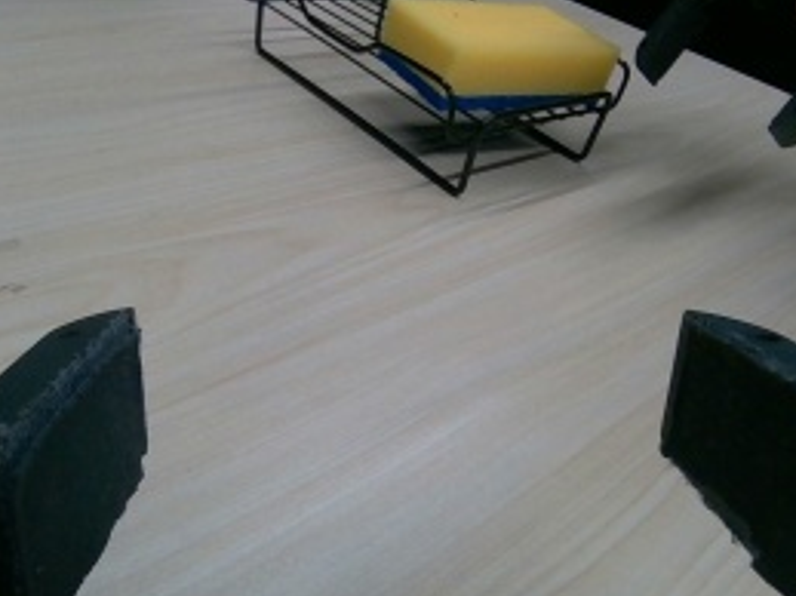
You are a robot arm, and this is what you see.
Tell me the actual length of the yellow sponge. Reply in plain English.
=> Probably 12.8 cm.
